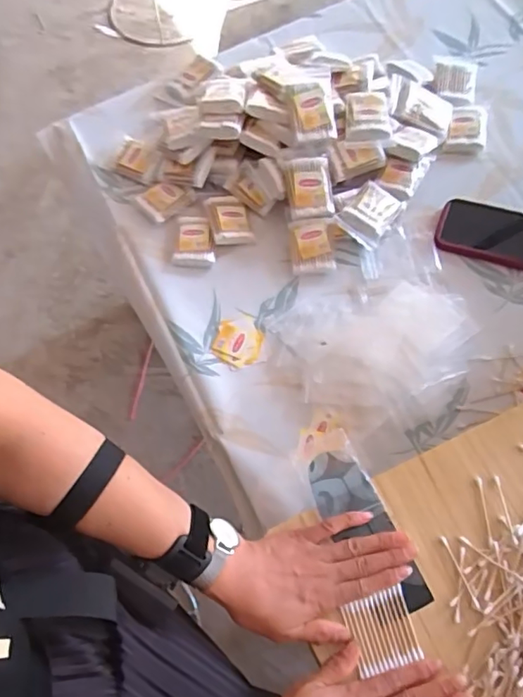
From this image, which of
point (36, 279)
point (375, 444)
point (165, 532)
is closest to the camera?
point (165, 532)

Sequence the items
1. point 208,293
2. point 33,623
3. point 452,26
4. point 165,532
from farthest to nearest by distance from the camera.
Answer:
point 452,26 > point 208,293 > point 165,532 > point 33,623

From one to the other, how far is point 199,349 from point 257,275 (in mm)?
133

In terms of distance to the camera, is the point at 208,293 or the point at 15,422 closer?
the point at 15,422

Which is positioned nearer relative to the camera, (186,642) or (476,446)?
(186,642)

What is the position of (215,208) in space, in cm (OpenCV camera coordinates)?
(-6.4, -18.5, 79.7)

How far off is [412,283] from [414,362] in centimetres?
12.5

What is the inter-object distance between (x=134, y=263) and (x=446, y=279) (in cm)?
42.2

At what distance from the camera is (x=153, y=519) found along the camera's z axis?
41.2 centimetres

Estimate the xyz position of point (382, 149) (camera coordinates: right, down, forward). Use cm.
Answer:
(15.8, -25.1, 76.7)

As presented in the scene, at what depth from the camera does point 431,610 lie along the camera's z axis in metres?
0.48

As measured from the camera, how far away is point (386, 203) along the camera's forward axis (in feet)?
2.53

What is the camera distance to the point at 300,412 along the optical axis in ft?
2.14

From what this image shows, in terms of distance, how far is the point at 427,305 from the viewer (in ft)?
2.32

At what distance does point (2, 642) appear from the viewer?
27.3 centimetres

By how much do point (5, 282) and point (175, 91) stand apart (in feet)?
2.42

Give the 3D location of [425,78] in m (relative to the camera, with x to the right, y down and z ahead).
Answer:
(0.239, -0.382, 0.875)

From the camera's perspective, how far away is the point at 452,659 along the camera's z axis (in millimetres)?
461

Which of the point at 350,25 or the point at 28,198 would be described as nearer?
the point at 350,25

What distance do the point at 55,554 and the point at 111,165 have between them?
0.62 metres

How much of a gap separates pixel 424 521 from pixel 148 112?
2.385ft

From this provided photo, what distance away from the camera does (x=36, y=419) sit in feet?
1.23

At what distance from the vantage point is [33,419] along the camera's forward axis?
0.37 m
